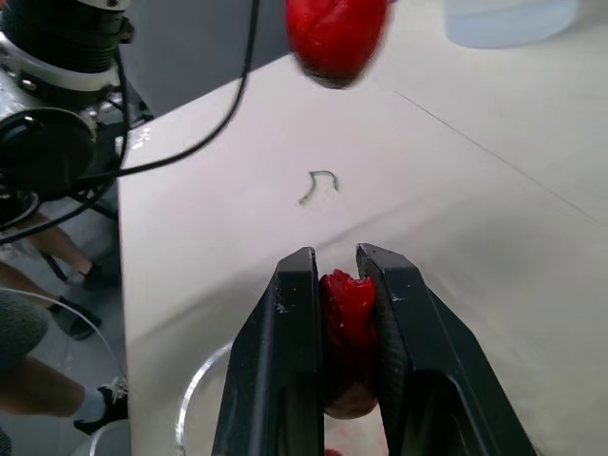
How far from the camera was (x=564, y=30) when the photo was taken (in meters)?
0.458

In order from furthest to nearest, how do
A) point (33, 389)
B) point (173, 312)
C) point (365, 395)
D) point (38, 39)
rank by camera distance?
point (33, 389) → point (173, 312) → point (38, 39) → point (365, 395)

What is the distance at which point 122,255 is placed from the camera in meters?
0.433

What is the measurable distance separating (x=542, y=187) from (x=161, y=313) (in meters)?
0.361

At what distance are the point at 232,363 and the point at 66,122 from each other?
0.754 ft

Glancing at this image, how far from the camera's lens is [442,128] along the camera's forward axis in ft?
1.324

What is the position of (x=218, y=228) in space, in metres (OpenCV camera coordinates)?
(-0.093, 0.001, 0.406)

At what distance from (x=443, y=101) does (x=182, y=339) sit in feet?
1.258

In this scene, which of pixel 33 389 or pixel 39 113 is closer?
pixel 39 113

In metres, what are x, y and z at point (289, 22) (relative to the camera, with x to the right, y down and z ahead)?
(-0.003, -0.043, 0.078)

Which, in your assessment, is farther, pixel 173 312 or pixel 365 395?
pixel 173 312

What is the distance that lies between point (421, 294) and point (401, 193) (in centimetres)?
30.3

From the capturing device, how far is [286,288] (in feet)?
0.230

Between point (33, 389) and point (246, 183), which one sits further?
point (33, 389)

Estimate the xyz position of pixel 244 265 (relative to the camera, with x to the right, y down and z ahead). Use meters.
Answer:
(-0.057, 0.037, 0.358)

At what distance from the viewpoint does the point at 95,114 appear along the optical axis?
0.249 m

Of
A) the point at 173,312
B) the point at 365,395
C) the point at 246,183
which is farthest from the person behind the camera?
the point at 246,183

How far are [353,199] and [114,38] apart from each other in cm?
23.8

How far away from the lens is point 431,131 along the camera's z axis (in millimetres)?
405

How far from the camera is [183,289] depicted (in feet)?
1.192

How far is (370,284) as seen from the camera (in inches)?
2.97

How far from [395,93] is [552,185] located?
0.232 metres

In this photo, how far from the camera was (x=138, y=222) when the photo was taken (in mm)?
461
